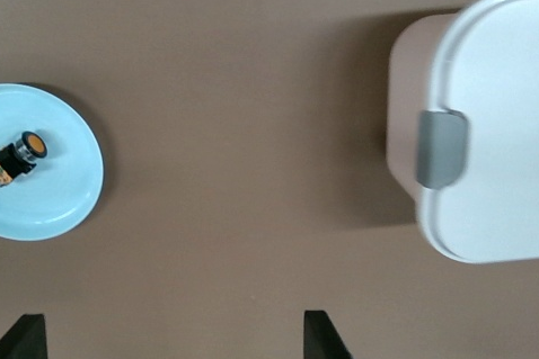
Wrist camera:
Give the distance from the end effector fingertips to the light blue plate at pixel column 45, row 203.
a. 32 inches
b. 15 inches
b.
